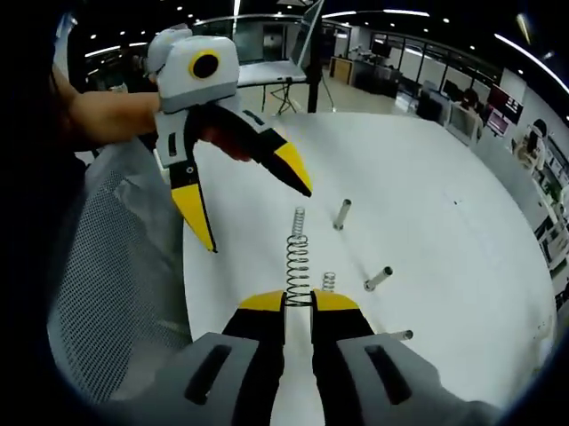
Question: how far the spot at (341, 216) from the spot at (201, 245)
I need it in millimeters. Number only.
Answer: 213

Question: What is the true 3D distance from the spot at (140, 262) to the spot at (183, 167) in millimeters? Number only.
Answer: 180

Question: How far off is the spot at (237, 153) from whoever took this picture in millimeters? Number only.
Answer: 187

